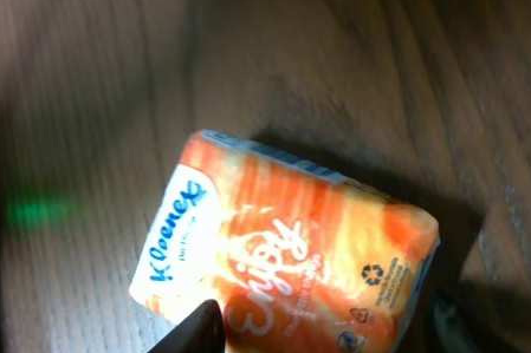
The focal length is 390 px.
how far forward along the approach axis is the small orange Kleenex pack at [280, 241] relative to the finger tips
A rough figure will do.
9 mm
Are you pointing at the small orange Kleenex pack at [280, 241] closely enough that the miss is under 10 mm?
[a] Yes
[b] No
[b] No
